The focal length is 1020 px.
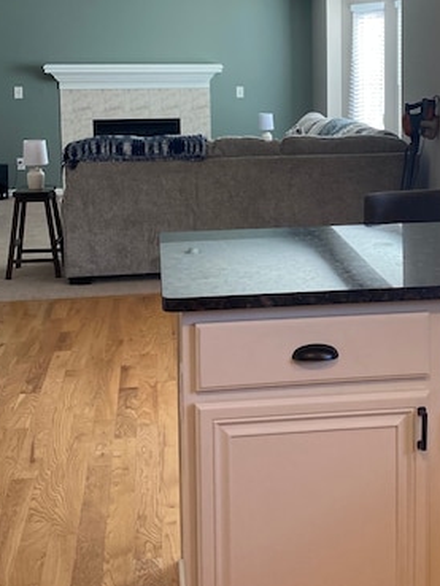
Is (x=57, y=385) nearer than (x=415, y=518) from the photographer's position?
No

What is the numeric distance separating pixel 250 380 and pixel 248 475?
0.67 ft

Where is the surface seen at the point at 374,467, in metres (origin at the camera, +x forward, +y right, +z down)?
(2.25, 0.34, 0.37)

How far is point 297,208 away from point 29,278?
1.80m

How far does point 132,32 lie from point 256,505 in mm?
9511

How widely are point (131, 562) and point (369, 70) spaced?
741cm

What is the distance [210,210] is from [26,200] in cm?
123

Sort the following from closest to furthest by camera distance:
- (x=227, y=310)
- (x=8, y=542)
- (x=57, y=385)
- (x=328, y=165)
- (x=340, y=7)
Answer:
1. (x=227, y=310)
2. (x=8, y=542)
3. (x=57, y=385)
4. (x=328, y=165)
5. (x=340, y=7)

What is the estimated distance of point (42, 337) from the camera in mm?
5289

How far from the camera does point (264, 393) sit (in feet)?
7.24

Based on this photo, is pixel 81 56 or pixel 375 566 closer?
pixel 375 566

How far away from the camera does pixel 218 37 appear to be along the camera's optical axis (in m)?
11.2

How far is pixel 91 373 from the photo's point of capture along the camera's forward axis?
4.64 m

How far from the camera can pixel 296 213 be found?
6.67m

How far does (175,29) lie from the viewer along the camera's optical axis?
36.6 feet

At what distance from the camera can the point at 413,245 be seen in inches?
104

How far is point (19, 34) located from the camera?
11.0 meters

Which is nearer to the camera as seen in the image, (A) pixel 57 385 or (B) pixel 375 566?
(B) pixel 375 566

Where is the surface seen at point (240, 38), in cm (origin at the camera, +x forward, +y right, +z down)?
(1118, 22, -283)

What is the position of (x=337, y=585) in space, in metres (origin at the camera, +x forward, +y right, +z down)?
(2.30, 0.26, 0.63)

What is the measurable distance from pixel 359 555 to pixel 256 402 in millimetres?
412

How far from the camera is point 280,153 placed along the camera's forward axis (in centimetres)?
661

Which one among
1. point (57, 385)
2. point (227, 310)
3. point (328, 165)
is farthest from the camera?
point (328, 165)
